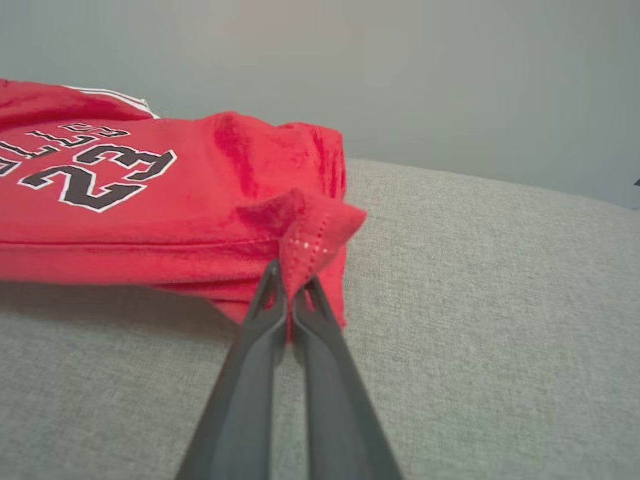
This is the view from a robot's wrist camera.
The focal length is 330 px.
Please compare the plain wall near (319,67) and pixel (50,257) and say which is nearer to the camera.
pixel (50,257)

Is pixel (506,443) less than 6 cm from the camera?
nope

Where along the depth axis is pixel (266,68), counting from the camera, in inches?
17.0 in

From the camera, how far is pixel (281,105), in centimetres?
46.6 cm

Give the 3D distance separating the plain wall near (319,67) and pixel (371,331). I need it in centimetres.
36.6 cm

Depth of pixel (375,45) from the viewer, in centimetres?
39.1 cm

